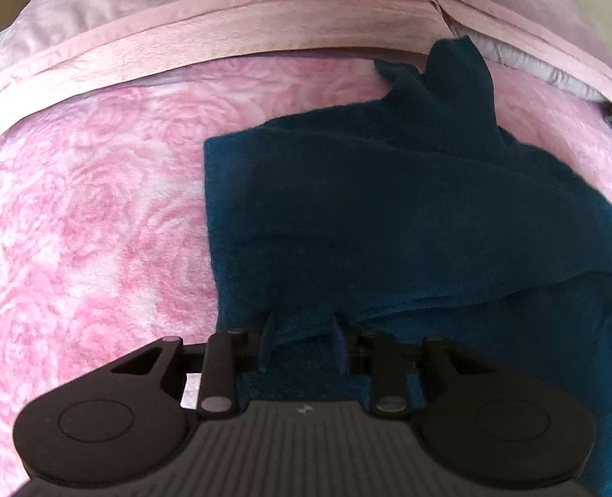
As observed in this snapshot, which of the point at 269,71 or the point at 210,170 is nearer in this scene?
the point at 210,170

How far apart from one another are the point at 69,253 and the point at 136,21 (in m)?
0.274

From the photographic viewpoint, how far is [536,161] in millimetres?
271

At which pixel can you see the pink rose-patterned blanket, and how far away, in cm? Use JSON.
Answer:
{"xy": [90, 215], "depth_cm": 21.4}

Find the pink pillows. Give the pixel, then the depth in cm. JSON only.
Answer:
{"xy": [230, 27], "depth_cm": 27.4}

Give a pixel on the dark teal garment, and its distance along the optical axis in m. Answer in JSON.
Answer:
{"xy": [390, 215], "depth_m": 0.201}

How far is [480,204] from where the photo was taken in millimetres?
215

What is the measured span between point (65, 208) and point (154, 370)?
0.810ft

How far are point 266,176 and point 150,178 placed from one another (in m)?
0.113

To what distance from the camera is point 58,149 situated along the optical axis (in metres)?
0.254

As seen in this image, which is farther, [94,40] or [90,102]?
[90,102]

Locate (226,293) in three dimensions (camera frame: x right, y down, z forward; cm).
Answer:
(-4.8, 2.7, 17.5)

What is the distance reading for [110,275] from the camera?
18.9 centimetres

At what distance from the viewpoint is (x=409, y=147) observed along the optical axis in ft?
0.801

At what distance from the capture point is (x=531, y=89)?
397mm

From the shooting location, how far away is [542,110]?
362 millimetres

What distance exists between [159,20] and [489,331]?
1.461 ft

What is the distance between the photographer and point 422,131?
254 millimetres

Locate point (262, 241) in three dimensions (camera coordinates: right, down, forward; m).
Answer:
(-0.027, -0.004, 0.187)

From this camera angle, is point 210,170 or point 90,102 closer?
point 210,170
